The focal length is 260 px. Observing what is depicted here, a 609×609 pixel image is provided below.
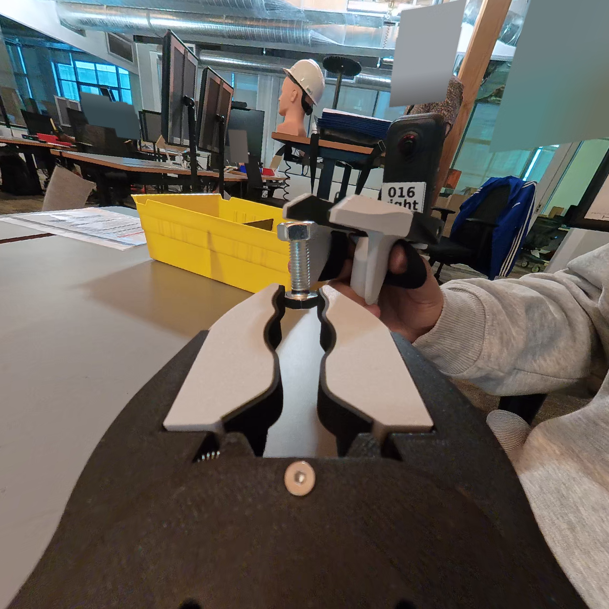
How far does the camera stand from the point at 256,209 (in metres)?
0.547

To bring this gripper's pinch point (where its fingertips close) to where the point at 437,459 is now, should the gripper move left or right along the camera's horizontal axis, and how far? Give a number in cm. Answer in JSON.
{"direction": "right", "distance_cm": 3.1}

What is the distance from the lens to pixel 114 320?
286 millimetres

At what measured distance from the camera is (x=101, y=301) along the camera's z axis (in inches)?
12.40

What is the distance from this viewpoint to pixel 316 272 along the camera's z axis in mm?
184

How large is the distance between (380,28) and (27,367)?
218.66 inches

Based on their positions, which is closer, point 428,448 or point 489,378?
point 428,448

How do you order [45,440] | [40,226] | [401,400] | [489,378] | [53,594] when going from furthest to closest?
[40,226]
[489,378]
[45,440]
[401,400]
[53,594]

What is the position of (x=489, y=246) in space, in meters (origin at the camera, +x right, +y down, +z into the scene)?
(1.433, -0.448, 1.979)

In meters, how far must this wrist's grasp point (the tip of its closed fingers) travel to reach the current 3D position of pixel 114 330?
0.240

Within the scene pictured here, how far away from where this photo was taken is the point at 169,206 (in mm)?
370

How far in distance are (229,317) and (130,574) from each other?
0.072 m

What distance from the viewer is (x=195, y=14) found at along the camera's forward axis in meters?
4.118

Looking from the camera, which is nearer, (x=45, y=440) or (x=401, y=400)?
(x=401, y=400)

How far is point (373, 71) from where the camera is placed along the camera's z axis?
4.832 metres

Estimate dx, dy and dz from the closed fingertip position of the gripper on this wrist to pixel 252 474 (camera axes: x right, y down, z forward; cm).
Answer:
(-0.9, 4.3, -9.4)

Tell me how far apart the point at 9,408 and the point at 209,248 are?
0.262m

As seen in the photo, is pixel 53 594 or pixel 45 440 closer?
pixel 53 594

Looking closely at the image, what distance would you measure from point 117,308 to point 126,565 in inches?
13.12

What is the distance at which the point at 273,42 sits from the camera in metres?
4.226

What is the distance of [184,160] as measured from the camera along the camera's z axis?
8.728 ft

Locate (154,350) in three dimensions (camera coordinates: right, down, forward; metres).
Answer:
(-0.149, 0.046, 0.254)

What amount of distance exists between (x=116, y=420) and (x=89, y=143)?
384.7 cm

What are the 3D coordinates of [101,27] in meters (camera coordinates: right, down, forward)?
(-3.734, -5.100, 4.704)

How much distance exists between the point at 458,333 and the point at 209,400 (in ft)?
0.838

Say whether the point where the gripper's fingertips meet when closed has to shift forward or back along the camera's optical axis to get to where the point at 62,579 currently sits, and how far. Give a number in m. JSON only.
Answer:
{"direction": "back", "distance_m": 0.103}

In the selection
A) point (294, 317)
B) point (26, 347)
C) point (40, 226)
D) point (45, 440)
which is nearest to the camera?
point (45, 440)
